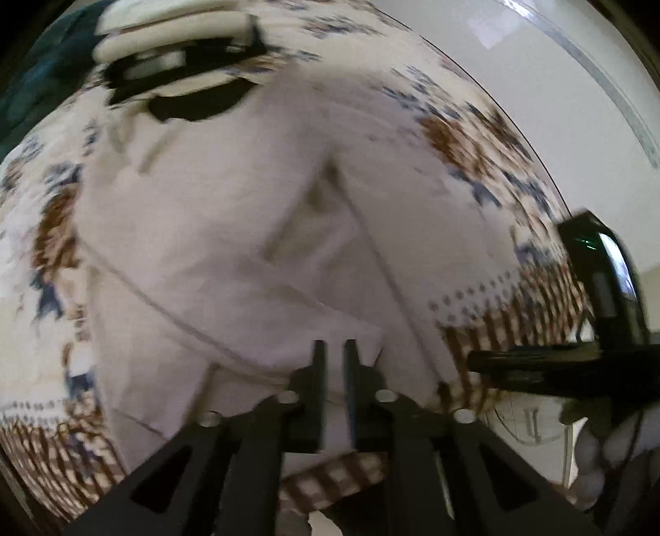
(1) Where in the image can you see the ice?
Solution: I don't see the ice anywhere in the frame.
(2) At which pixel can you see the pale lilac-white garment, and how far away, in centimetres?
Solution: (255, 231), 23.4 cm
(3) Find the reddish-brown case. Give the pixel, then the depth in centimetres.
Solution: This photo doesn't show any reddish-brown case.
